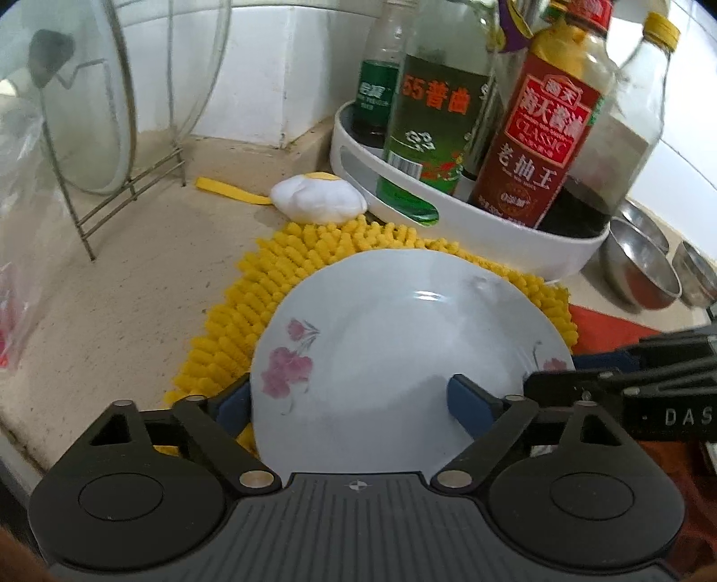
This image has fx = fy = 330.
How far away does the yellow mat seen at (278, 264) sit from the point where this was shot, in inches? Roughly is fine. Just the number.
8
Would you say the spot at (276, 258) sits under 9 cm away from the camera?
no
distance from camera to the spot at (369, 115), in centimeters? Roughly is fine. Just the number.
31
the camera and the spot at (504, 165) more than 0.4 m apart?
no
